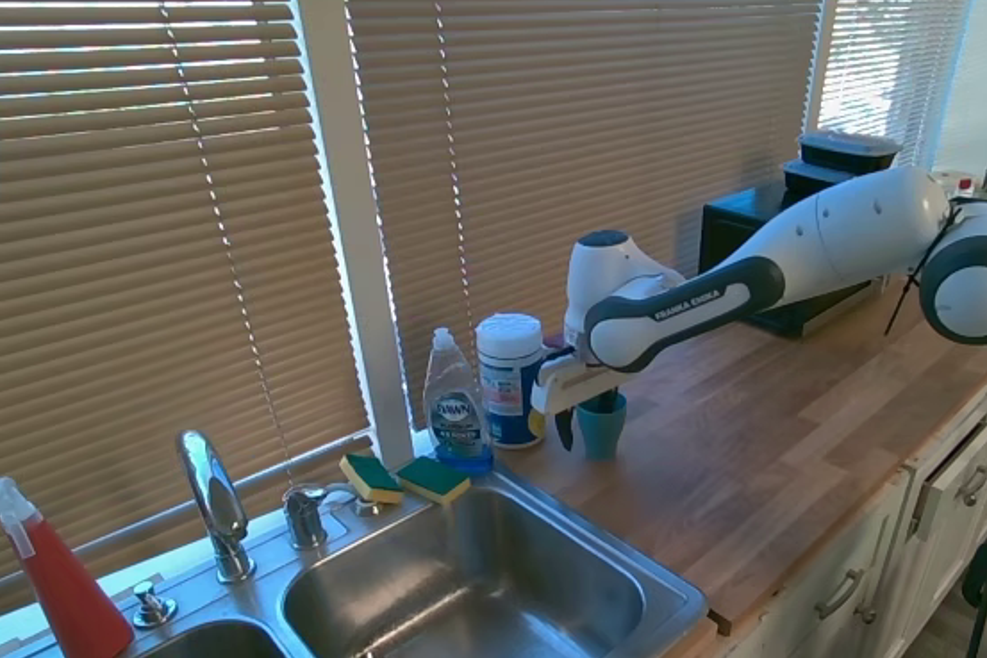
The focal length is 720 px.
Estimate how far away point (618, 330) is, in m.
0.862
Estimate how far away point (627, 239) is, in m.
0.946
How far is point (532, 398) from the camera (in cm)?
104.4
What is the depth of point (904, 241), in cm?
72.0
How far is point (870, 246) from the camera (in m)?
0.733
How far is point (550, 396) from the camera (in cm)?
102.2
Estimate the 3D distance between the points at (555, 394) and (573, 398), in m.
0.040
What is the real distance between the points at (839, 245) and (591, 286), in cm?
32.5
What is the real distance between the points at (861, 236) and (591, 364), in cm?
42.2
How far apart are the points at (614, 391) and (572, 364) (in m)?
0.133
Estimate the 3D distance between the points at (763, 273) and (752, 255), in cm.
2.5
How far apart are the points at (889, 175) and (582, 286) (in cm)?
39.1
